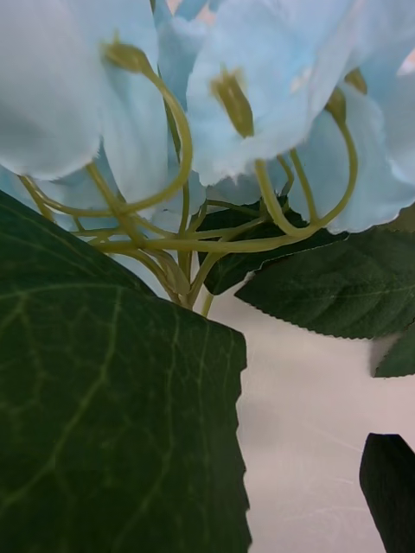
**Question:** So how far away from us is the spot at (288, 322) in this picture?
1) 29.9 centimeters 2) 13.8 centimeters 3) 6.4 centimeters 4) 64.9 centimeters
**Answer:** 2

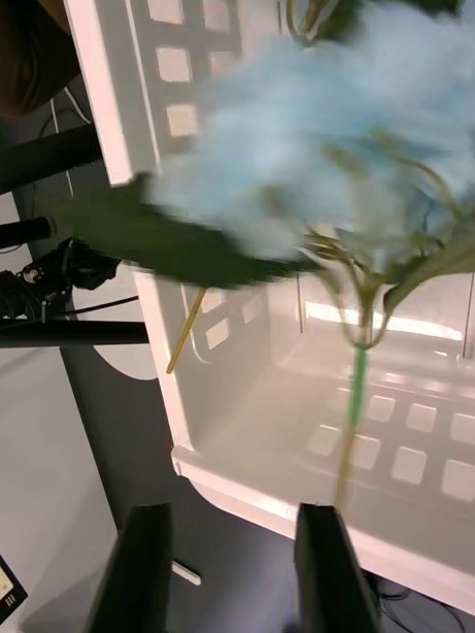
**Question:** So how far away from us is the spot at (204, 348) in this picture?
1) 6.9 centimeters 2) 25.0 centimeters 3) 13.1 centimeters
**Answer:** 2

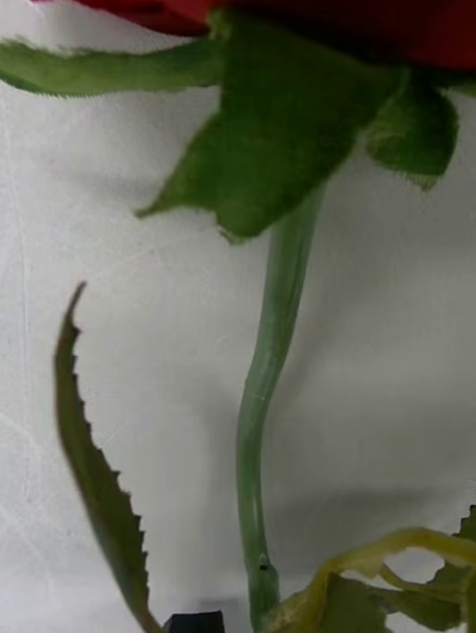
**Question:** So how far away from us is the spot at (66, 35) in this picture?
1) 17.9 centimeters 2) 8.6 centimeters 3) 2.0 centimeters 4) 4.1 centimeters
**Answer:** 2

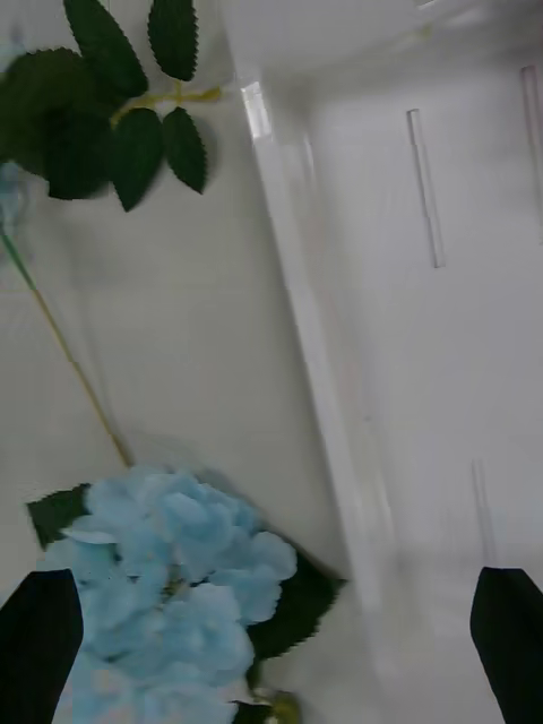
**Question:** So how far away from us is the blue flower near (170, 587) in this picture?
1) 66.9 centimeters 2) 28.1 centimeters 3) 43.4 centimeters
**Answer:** 2

